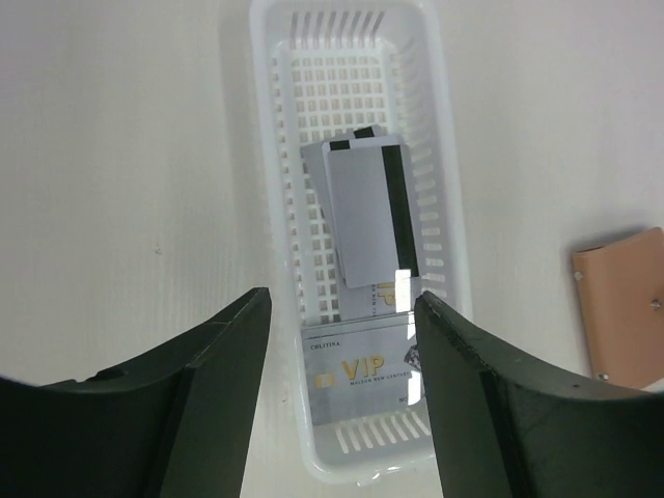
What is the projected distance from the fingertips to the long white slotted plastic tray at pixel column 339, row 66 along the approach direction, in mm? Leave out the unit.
171
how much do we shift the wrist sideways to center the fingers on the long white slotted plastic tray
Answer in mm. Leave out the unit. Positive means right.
-1
